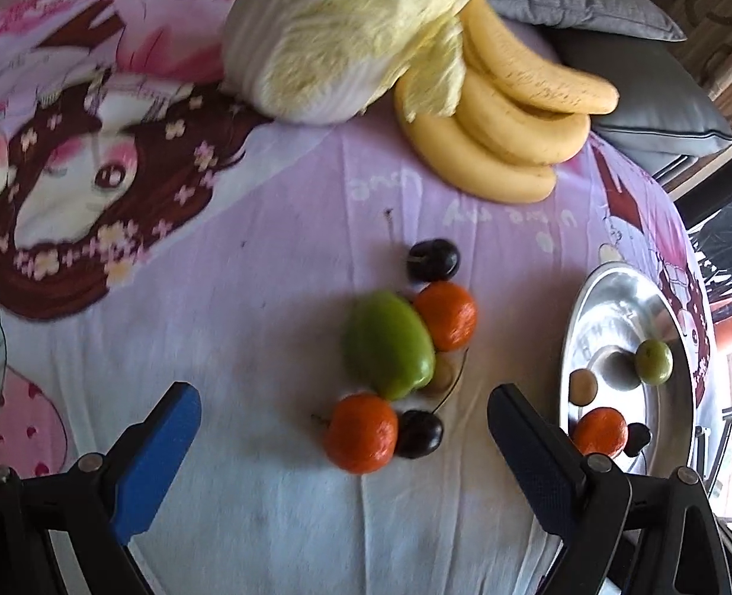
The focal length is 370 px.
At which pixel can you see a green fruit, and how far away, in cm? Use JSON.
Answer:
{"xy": [388, 347], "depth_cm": 15.9}

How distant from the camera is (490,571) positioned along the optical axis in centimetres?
15.9

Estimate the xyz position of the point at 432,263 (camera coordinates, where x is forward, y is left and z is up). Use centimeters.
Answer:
(19.5, -3.6, 1.8)

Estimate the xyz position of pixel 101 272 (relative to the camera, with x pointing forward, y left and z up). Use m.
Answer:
(0.148, 0.134, 0.012)

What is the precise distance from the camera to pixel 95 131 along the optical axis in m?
0.166

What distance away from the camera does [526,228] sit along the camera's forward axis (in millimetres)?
260

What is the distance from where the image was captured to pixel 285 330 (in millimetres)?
173

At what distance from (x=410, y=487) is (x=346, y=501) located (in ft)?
0.113

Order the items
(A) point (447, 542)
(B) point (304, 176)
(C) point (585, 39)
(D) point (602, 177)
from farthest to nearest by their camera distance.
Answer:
(C) point (585, 39)
(D) point (602, 177)
(B) point (304, 176)
(A) point (447, 542)

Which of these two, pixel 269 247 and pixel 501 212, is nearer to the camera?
pixel 269 247

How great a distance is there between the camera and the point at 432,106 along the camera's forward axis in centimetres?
16.3

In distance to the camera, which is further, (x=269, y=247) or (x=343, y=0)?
(x=269, y=247)

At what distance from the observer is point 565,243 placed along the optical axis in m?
0.267

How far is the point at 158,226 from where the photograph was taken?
16.6 cm

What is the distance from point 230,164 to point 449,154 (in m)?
0.141

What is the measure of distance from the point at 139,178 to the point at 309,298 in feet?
0.400

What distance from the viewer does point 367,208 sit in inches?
8.29

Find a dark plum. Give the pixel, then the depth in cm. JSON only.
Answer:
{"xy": [419, 434], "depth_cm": 16.1}

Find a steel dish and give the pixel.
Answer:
[664, 447]

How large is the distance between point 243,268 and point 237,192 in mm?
47
